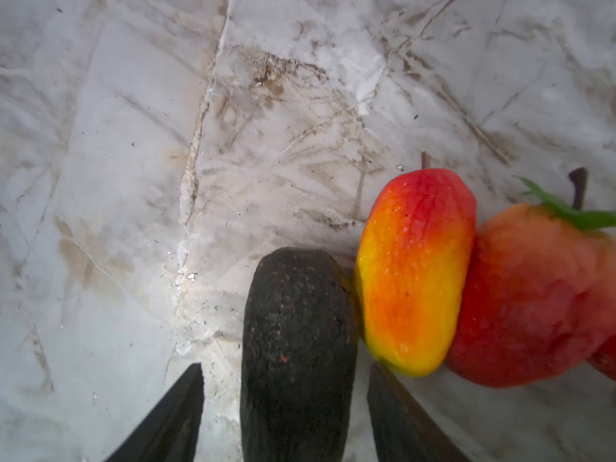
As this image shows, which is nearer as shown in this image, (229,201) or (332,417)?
(332,417)

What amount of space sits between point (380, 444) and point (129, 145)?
0.18 m

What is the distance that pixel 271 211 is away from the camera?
5.58 inches

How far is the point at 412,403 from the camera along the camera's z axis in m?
0.08

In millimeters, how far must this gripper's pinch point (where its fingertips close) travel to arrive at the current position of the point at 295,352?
12

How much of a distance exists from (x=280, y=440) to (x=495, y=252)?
99 mm

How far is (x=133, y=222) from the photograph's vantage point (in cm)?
14.2

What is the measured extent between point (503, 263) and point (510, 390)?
74 millimetres

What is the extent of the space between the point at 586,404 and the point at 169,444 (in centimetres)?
17.8

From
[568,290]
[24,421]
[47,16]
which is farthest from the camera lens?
[47,16]

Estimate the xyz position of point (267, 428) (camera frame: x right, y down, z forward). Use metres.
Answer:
(-0.014, 0.064, 0.090)

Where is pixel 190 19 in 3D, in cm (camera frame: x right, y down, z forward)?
(-7.2, -12.2, 15.2)

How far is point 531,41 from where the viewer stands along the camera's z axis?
148 millimetres

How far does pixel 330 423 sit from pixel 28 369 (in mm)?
172

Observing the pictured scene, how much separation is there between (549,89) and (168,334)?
23.6cm

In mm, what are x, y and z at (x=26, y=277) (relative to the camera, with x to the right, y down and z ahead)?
(-166, 25, 141)

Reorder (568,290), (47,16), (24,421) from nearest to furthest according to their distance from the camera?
(568,290), (24,421), (47,16)

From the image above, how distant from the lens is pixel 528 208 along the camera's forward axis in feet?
0.34

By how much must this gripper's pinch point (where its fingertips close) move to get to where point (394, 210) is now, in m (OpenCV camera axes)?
(0.044, -0.057, 0.016)

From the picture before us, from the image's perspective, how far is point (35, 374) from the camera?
0.14 m

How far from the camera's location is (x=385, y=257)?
107 millimetres

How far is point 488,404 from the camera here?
132 mm

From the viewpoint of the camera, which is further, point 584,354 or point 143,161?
point 143,161

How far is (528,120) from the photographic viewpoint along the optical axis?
0.14 meters

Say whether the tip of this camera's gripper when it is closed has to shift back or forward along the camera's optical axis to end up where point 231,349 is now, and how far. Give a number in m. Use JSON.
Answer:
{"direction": "forward", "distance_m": 0.041}

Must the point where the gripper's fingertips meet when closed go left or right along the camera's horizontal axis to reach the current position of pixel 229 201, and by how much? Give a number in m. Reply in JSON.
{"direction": "left", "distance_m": 0.036}

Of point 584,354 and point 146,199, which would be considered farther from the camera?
point 146,199
